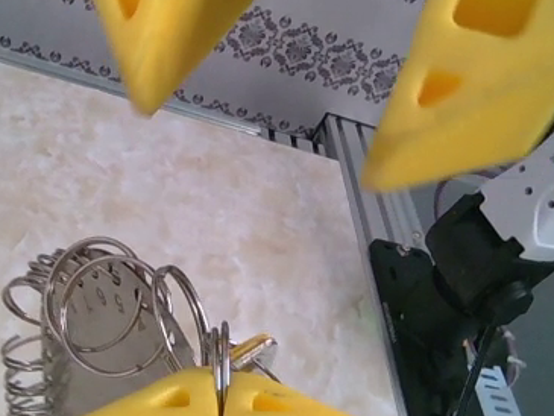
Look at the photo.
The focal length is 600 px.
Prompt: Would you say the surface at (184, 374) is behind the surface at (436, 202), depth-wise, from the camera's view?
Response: nope

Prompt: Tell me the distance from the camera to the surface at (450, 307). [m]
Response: approximately 0.508 m

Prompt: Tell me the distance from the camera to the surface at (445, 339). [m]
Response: approximately 0.521 m

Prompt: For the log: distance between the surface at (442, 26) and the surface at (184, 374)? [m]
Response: approximately 0.064 m

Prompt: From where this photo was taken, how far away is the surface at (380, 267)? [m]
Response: approximately 0.599 m

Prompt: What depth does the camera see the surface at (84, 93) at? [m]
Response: approximately 0.604 m

